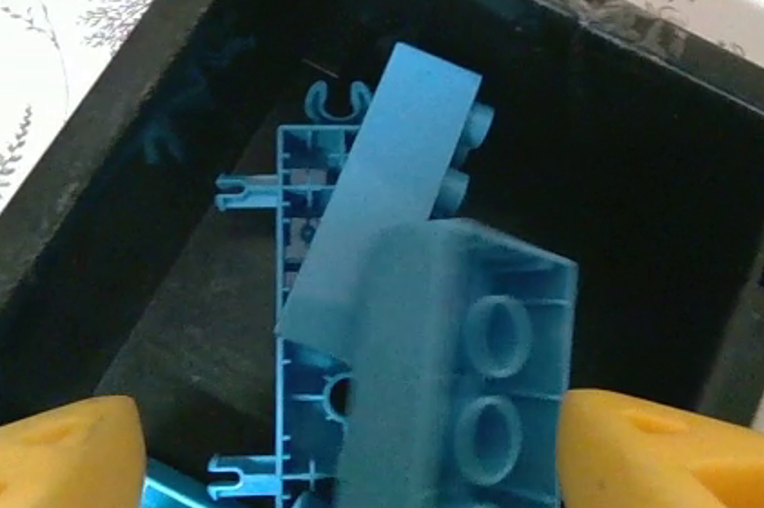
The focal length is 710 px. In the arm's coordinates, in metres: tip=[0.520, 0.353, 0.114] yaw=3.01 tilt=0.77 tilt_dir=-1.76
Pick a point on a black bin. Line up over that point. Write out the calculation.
Black bin: at (57, 205)
Spot straight below the gripper: (334, 417)
Error right in the image ≈ -0.047 m
Error up in the image ≈ 0.033 m
Image right, in the arm's axes = (cos(yaw), sin(yaw)) = (cos(3.01), sin(3.01)) = (-0.991, 0.131)
Image up, in the arm's axes = (-sin(yaw), cos(yaw)) = (-0.131, -0.991)
Move = error right × image right + error up × image up = -0.047 × (-0.991, 0.131) + 0.033 × (-0.131, -0.991) = (0.042, -0.039) m
New position = tip + move = (0.520, 0.353) + (0.042, -0.039) = (0.562, 0.314) m
Length of the move = √(0.042² + (-0.039)²) = 0.057 m
Lined up already (within 0.02 m)? 0.057 ≥ 0.02, so no
